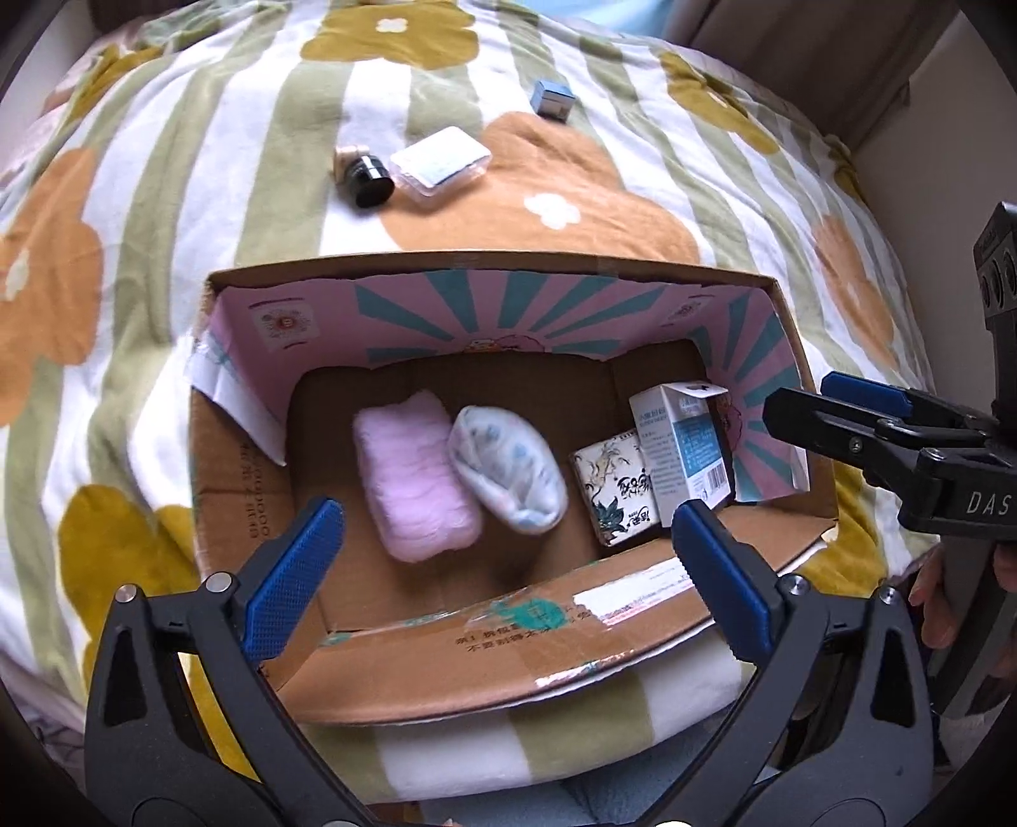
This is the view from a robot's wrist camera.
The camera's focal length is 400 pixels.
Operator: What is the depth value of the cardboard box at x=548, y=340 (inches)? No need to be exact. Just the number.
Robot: 9
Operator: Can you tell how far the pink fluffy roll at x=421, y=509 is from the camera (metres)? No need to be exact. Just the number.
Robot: 0.18
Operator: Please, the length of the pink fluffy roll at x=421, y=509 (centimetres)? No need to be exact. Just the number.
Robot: 8
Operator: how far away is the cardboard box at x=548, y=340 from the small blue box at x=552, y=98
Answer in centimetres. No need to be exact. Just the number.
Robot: 30
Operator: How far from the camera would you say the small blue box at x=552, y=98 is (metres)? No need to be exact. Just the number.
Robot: 0.33
